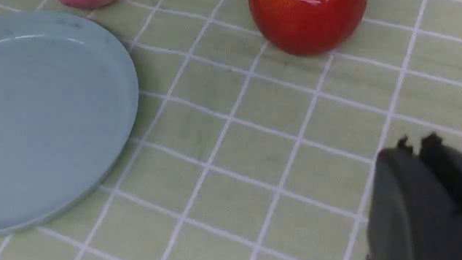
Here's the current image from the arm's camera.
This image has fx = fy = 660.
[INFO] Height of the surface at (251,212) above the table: 0 cm
